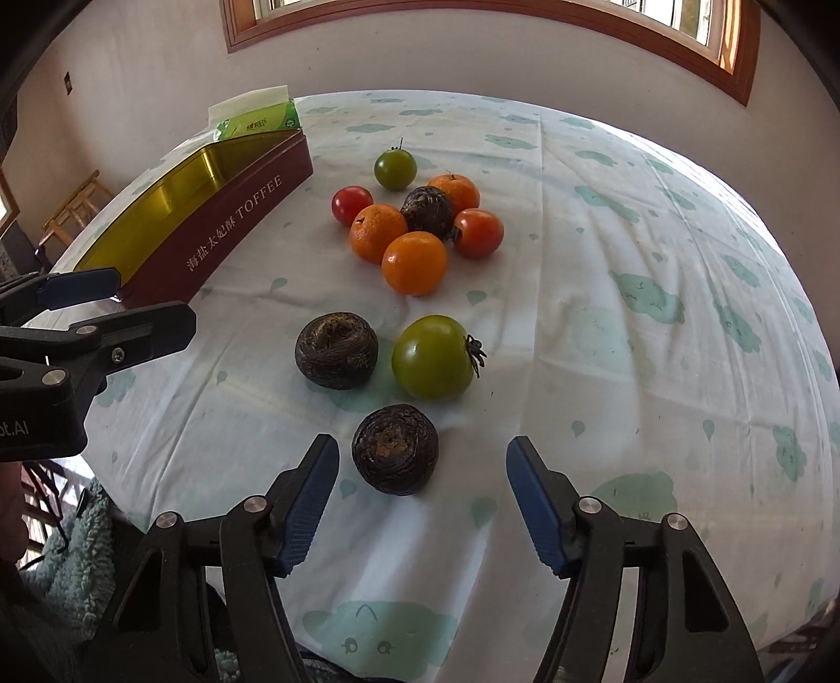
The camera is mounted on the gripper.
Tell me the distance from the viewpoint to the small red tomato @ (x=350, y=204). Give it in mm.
207 mm.
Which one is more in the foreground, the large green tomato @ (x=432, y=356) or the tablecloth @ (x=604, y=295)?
The large green tomato.
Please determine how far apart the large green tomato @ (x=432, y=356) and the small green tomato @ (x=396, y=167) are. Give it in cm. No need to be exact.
18 cm.
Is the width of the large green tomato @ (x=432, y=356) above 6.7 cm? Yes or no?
No.
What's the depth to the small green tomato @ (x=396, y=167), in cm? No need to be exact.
23 cm.
